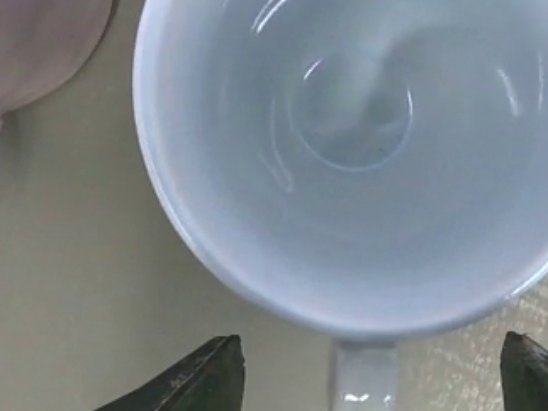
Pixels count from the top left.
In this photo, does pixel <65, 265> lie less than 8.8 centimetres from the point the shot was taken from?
no
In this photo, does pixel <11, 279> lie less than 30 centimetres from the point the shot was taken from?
yes
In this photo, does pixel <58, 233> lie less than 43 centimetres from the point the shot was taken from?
yes
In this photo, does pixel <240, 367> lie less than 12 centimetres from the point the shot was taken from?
no
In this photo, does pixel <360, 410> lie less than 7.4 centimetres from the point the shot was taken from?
no
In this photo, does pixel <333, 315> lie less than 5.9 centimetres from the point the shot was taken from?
no
